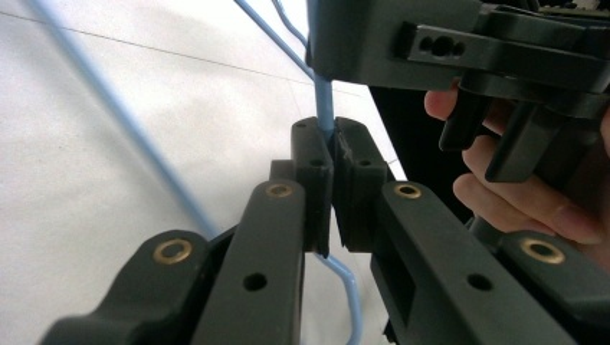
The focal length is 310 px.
How far does the camera sit from pixel [61, 250]?
=> Around 8.3cm.
How far does the camera sit from pixel [420, 214]?
=> Around 7.0cm.
How far does the camera sit from pixel [29, 118]?
=> Around 8.7cm.
How far does the camera sit from pixel [407, 23]?
=> Around 7.3cm.
How far does the camera sit from pixel [432, 296]?
=> Around 5.4cm.
How far does the camera sit from pixel [265, 117]?
=> Around 19.1cm.
What distance is pixel [53, 212] from the camera at?
=> I'd estimate 8.5cm.
